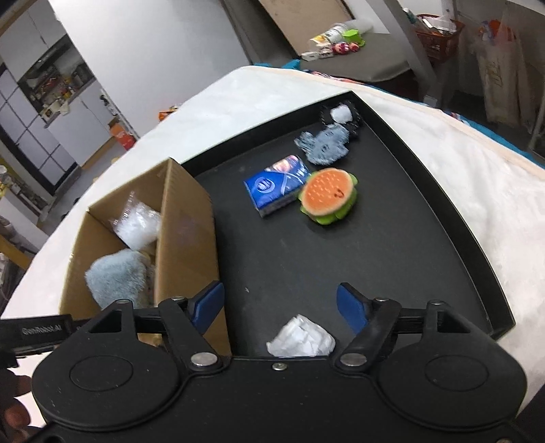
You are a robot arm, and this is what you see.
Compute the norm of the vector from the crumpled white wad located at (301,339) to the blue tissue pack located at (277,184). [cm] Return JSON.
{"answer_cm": 15.3}
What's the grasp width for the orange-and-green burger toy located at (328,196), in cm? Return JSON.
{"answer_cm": 4.9}
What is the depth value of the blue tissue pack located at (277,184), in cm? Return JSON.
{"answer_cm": 25.7}
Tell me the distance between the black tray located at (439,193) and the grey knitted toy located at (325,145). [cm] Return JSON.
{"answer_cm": 13.4}
